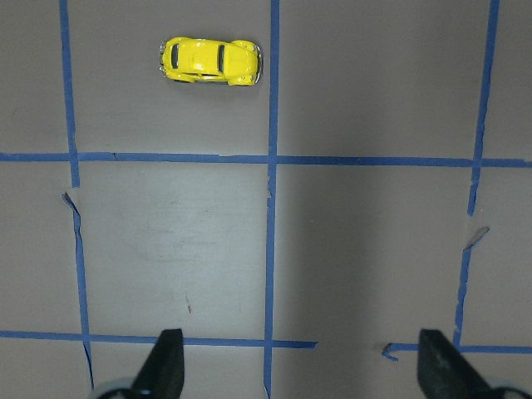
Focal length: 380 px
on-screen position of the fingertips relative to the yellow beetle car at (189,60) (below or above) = below
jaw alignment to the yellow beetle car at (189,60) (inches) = 3.9 to the left, 7.1 up
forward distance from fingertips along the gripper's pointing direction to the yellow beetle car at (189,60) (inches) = 10.8
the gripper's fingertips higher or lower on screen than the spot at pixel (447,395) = higher
